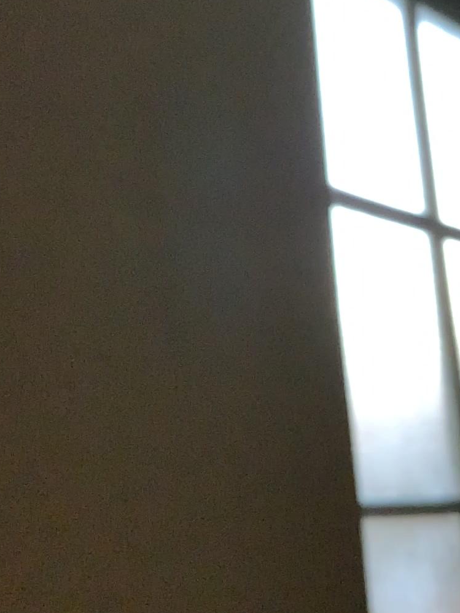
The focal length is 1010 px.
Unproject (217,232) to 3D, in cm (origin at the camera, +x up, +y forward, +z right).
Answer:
(16, 216, -3)

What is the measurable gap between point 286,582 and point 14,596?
2.09ft

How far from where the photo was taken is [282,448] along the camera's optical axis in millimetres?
2169

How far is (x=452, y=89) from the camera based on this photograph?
3617 mm

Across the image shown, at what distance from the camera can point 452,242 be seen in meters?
3.47

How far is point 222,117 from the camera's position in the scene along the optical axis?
7.36 feet

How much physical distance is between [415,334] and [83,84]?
150 centimetres

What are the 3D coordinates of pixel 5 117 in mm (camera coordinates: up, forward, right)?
(344, 1832, -408)

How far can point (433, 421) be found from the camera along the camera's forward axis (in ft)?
10.1

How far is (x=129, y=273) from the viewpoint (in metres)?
1.97

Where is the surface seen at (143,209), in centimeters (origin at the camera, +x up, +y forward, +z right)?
(20, 203, -17)

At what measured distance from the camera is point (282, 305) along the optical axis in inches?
88.8

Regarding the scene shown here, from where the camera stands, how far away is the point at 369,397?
2925mm

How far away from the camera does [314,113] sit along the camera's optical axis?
2498 mm
